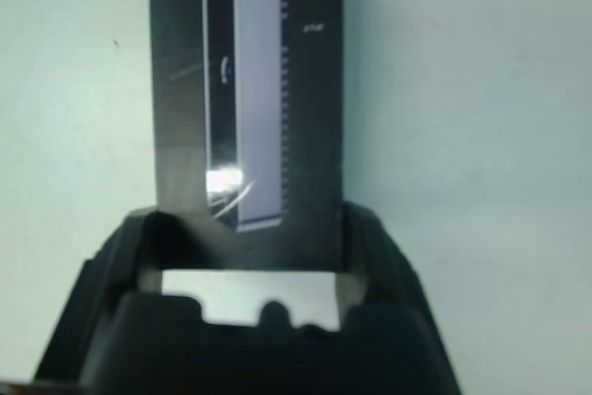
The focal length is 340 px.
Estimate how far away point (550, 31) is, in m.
0.12
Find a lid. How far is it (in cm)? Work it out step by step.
Position in the image: (245, 90)
Edges: (153, 117), (342, 117)
Apparent size = 342 − 153 = 189 px
Actual size ≈ 5.7 cm
Distance from the camera = focal length × actual size / apparent size = 340 × 5.7 / 189 = 10.3 cm
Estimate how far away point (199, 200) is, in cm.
10.4
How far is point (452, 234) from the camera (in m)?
0.14
